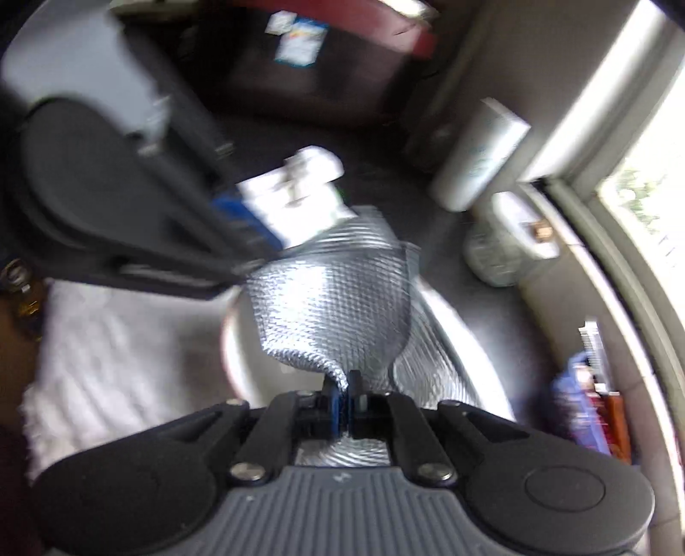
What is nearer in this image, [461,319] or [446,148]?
[461,319]

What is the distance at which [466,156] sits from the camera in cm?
38.1

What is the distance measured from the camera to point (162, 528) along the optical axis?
0.04m

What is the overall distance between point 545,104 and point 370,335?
0.43m

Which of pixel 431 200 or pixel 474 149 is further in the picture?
pixel 431 200

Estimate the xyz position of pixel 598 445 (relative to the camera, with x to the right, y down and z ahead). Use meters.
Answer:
(0.243, 0.135, 0.209)

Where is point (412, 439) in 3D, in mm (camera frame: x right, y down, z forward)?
(16, 32, 69)

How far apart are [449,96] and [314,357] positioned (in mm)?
503

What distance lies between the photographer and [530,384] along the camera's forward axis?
28.7 cm

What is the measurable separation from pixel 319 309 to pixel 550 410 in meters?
0.28

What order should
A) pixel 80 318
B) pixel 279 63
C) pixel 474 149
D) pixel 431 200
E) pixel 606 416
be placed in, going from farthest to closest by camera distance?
pixel 431 200, pixel 474 149, pixel 279 63, pixel 606 416, pixel 80 318

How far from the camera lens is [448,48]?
36.5 centimetres

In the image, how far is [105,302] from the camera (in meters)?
0.17

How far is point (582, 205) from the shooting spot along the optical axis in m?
0.36

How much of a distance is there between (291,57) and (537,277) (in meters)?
0.42

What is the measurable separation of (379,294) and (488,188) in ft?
1.28

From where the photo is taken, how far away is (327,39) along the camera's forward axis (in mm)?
284

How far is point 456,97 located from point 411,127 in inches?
3.82

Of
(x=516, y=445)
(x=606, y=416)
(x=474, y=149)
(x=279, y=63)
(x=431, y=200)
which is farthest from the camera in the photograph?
(x=431, y=200)

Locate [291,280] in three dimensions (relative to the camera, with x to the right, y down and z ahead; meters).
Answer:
(-0.021, -0.009, 0.130)

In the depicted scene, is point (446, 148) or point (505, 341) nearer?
point (505, 341)

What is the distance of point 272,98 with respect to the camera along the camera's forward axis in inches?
13.75

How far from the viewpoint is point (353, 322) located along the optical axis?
0.13m
